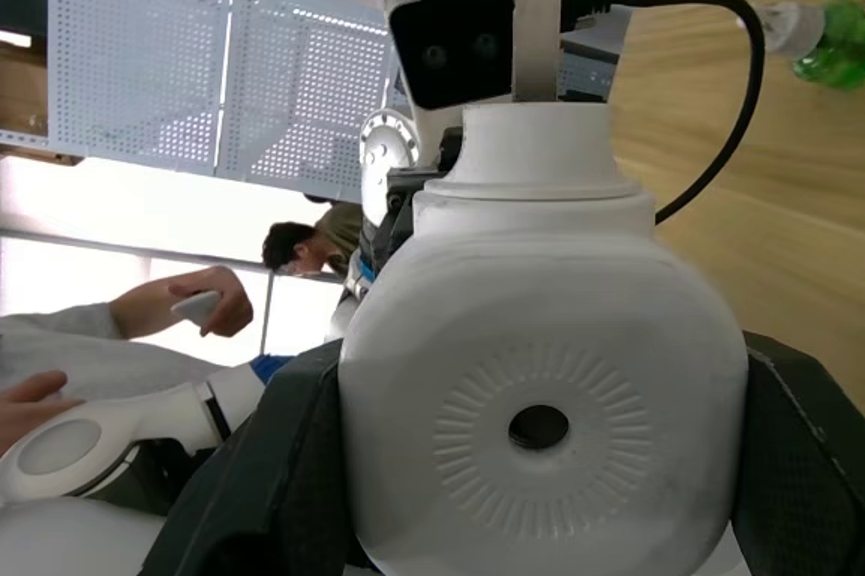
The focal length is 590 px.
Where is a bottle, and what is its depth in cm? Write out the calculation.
Position in the image: (837, 42)
Edge pixels: (822, 4), (828, 85)
Size in the image = sqrt((828 - 822)^2 + (85 - 4)^2) = 81 px
Physical size ≈ 4.7 cm
Distance from the camera = focal length * physical size / size in the image = 590 * 4.7 / 81 = 34.2 cm
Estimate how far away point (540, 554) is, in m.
0.09
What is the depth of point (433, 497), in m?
0.08
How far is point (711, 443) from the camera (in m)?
0.08
